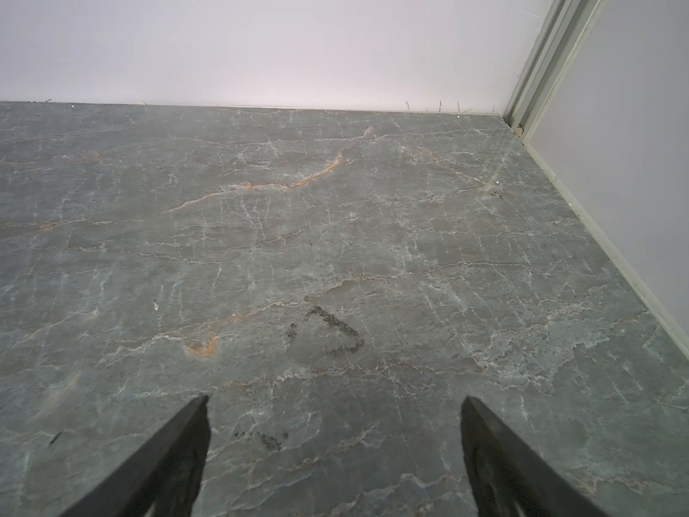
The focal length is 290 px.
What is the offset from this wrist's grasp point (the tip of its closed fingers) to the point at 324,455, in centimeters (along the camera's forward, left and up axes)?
(5.3, 0.5, -4.5)

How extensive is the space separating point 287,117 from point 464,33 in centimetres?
24.1

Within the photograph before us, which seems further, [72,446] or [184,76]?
[184,76]

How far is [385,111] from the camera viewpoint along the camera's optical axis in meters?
0.38

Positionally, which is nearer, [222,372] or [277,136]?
[222,372]

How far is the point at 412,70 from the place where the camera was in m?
0.38

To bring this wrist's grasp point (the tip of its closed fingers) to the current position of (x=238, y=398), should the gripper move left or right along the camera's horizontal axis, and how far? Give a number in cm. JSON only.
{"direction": "left", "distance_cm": 5.4}

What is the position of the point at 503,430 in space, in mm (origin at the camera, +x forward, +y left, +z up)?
(80, -42, -42)

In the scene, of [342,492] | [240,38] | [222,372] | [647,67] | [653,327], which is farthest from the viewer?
[240,38]

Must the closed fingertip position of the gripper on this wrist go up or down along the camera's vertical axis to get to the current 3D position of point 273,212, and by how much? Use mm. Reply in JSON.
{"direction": "up", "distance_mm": 86}

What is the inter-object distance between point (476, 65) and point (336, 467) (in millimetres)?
451

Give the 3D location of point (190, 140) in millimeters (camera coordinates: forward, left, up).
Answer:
(312, 172, 124)

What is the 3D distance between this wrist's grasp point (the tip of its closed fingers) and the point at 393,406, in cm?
8.2

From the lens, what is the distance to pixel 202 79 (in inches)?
14.17

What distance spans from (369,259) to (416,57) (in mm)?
290

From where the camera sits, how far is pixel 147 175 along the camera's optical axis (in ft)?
0.89

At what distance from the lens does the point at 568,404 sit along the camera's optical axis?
0.17 metres

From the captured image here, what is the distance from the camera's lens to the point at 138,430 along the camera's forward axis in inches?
5.83

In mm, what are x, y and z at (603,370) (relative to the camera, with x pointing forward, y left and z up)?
(188, -159, -64)

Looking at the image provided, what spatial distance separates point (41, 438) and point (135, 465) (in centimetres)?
13.6

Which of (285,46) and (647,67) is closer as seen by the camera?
(647,67)

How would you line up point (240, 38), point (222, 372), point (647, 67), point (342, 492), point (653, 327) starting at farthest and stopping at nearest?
point (240, 38), point (647, 67), point (653, 327), point (222, 372), point (342, 492)

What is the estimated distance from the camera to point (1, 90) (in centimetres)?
34.8

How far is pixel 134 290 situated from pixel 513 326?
259 mm

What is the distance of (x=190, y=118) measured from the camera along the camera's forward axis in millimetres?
342

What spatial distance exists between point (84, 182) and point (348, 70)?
31.7 centimetres

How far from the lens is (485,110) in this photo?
16.75 inches
